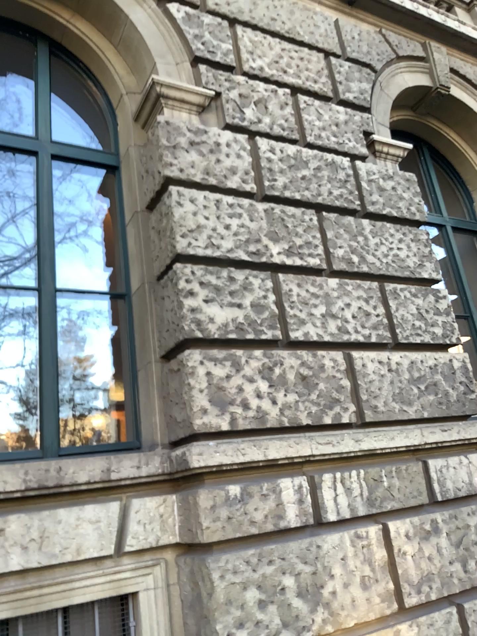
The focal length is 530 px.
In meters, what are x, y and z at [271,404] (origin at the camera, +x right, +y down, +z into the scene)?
(0.18, 0.52, 2.93)

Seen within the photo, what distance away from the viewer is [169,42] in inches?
143

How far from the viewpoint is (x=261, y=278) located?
3.24 m

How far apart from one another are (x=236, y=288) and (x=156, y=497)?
1.23 meters

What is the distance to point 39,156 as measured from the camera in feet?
11.4

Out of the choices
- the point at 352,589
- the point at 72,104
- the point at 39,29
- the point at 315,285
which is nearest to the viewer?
the point at 352,589

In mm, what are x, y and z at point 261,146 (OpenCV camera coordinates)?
(161, -1129, 3654)

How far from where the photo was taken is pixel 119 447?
3.04 meters

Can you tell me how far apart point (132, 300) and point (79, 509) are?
129 cm

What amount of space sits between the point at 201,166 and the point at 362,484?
2.14 m

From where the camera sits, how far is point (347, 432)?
3.14m

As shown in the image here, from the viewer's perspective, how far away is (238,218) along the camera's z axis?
3.31 meters

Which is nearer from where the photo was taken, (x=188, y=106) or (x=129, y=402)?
(x=129, y=402)

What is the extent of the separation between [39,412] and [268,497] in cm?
133

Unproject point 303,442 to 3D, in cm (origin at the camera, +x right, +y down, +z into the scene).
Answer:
(36, 72, 294)

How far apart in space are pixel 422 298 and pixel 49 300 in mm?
2531

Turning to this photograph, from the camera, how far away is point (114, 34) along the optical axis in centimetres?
373

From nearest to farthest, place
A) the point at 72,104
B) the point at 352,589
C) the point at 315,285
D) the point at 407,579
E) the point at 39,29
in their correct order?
the point at 352,589 → the point at 407,579 → the point at 315,285 → the point at 39,29 → the point at 72,104

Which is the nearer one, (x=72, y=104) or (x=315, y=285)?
(x=315, y=285)

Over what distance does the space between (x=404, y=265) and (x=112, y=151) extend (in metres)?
2.34

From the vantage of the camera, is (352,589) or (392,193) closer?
(352,589)

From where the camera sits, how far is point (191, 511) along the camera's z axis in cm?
263

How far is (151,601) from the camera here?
264cm
